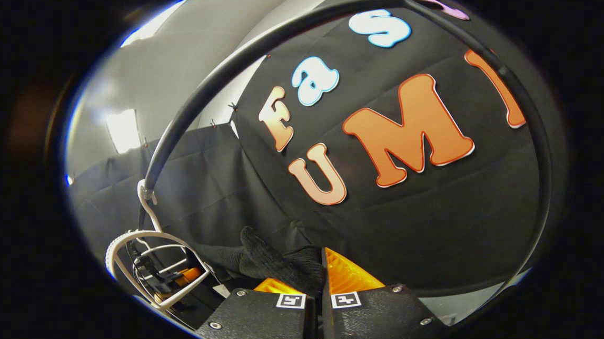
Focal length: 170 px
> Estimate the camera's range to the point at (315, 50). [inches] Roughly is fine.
approx. 23 in
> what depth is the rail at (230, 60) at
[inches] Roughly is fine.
approx. 4 in
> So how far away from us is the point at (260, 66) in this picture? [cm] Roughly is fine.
approx. 86 cm
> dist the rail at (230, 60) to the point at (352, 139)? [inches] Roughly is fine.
approx. 22 in
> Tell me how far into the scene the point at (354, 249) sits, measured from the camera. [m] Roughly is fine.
approx. 0.79 m
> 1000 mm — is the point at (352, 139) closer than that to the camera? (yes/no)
yes
